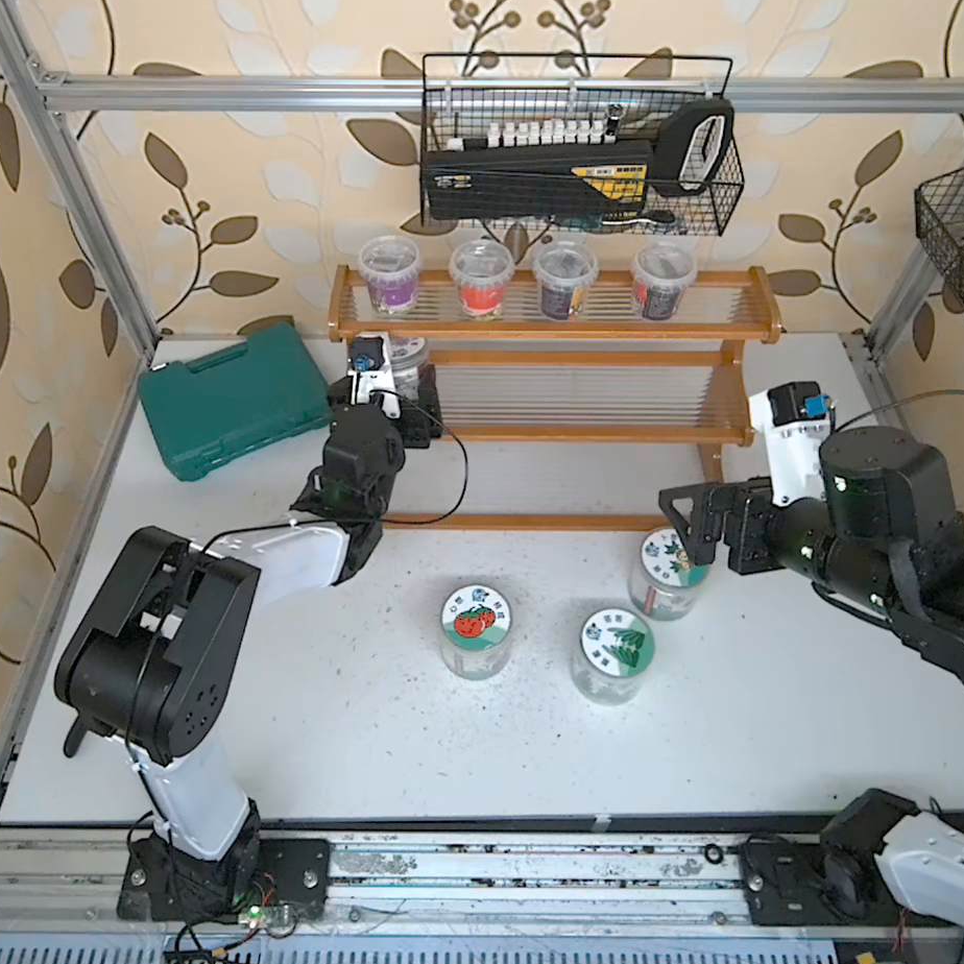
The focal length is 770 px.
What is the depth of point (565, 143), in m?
0.853
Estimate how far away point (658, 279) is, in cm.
80.6
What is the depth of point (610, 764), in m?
0.846
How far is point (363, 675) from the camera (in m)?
0.900
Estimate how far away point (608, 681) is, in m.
0.820
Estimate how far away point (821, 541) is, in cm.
54.8
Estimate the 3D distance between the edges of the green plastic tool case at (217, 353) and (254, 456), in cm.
18.9
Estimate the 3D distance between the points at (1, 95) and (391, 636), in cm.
79.1
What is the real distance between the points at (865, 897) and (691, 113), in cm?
77.1
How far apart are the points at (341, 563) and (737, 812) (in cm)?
49.6
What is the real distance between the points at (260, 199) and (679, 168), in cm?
56.3
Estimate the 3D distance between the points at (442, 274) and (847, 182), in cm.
61.4
